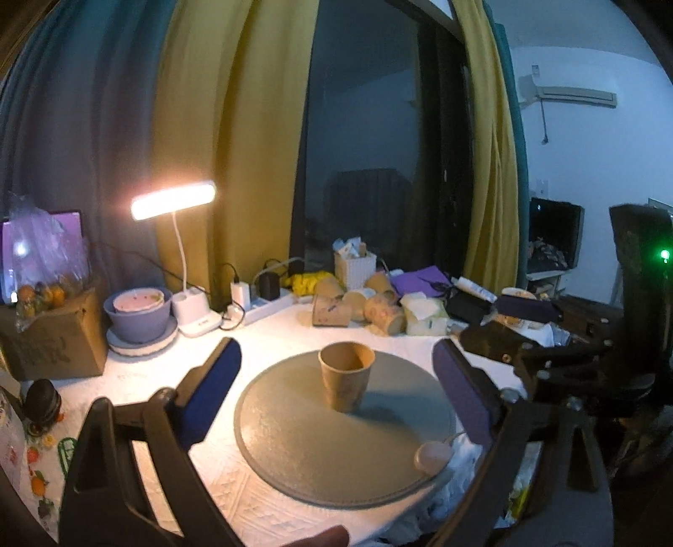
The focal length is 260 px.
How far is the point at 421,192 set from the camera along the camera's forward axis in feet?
4.136

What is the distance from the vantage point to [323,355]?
331 mm

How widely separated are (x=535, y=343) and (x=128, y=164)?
65.9cm

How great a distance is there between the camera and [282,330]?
55.5 cm

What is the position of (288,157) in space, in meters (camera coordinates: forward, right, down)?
(0.582, -0.114, -0.284)

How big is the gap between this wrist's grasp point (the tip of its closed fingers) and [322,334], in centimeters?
42.2

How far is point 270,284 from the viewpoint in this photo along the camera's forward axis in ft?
2.062

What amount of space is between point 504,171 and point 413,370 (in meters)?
1.144

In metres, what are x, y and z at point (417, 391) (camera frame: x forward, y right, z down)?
(0.358, 0.130, 0.185)

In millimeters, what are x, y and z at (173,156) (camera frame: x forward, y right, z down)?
(412, -328, -236)

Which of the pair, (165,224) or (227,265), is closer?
(165,224)

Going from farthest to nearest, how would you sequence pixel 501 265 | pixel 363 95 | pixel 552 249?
pixel 552 249 → pixel 501 265 → pixel 363 95

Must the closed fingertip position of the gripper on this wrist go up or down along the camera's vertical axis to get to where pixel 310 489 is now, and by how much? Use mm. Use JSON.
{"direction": "down", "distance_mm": 196}

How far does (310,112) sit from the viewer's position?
69.4cm

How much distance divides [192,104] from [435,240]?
119.4 centimetres

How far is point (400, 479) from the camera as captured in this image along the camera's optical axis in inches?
8.34

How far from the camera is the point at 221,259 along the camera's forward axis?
1.929 feet

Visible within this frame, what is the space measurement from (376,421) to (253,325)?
36.5 cm

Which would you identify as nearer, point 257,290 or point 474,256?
point 257,290

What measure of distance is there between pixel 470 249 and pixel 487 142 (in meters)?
0.539

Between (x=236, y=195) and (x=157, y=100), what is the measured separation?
300mm

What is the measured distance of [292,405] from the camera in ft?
1.089

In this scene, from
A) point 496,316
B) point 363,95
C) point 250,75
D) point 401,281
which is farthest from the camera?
point 363,95

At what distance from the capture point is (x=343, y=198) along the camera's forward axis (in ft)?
2.954

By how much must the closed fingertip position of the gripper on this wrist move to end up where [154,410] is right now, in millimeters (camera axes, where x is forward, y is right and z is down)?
(-68, -61, 12)

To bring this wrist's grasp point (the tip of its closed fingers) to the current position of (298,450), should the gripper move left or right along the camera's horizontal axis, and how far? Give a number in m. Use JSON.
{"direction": "left", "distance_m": 0.043}

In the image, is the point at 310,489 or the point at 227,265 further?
the point at 227,265
